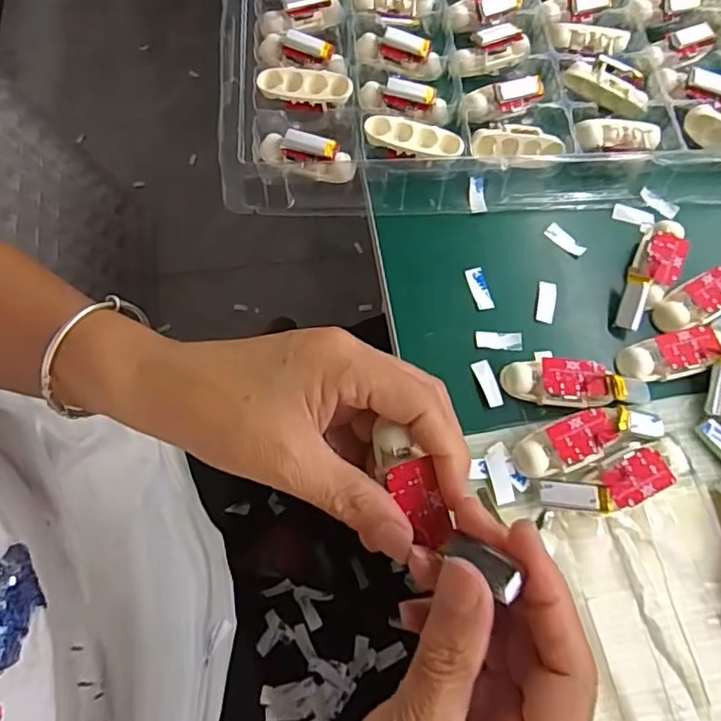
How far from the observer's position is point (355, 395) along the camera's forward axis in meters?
0.24

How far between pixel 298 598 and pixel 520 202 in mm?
342

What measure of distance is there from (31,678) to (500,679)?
0.19m

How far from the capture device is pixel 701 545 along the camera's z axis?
0.33 meters

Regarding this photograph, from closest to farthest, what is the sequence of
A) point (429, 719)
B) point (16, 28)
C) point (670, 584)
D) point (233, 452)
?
point (429, 719)
point (233, 452)
point (670, 584)
point (16, 28)

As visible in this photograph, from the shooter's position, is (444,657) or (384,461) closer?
(444,657)

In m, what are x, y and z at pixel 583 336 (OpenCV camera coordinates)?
(0.136, -0.018, 0.359)

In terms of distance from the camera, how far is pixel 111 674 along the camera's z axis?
0.32 m

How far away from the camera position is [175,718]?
36.7cm

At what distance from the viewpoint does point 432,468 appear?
246 millimetres

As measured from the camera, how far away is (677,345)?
33.7 cm

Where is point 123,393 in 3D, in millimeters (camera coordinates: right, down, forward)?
(-100, 12, 245)

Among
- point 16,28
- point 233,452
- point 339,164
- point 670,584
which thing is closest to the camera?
point 233,452

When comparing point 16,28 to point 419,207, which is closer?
point 419,207

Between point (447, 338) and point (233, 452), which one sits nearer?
point (233, 452)

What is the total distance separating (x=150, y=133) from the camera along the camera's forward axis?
1.18 metres

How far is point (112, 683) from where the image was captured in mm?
323

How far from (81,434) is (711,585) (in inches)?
14.30

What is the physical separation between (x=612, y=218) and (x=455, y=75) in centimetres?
14.9

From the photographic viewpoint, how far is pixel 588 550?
324 millimetres

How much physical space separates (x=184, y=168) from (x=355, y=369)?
1117mm

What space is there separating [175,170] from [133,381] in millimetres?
1079

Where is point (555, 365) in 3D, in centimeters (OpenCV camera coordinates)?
(10.9, 0.0, 33.2)
